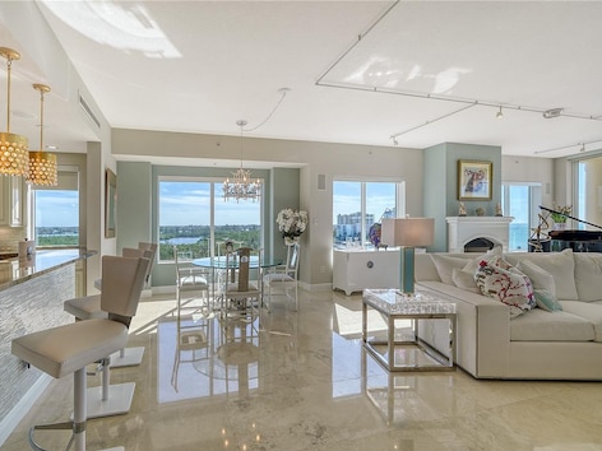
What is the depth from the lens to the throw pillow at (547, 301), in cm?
277.1
